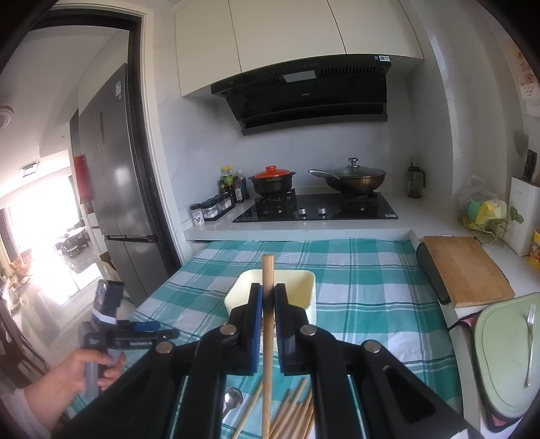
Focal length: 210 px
Measure how far the wok located at (351, 177) and the red-lidded pot located at (272, 181) are from each other. Roughly is fine. Reply in plain English.
Answer:
Best guess: 39 cm.
Looking at the picture, what's the actual width of the red-lidded pot located at (272, 181)? Roughly is fine. Reply in plain English.
Answer:
21 cm, roughly.
In the actual world, the cream holder located at (304, 287) is how far from the spoon located at (233, 398)? Roughly is fine. Reply in plain English.
Answer:
27 cm
